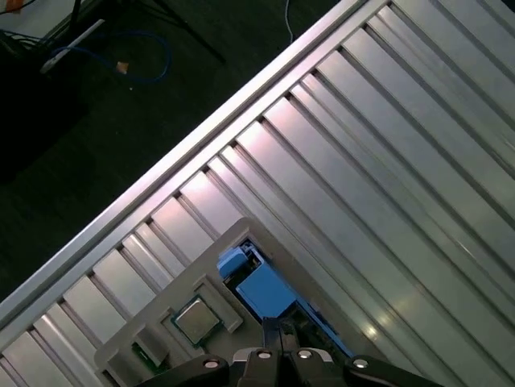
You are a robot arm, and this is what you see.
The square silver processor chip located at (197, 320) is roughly 3 centimeters across.
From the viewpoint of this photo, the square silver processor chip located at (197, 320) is 30 centimeters away.
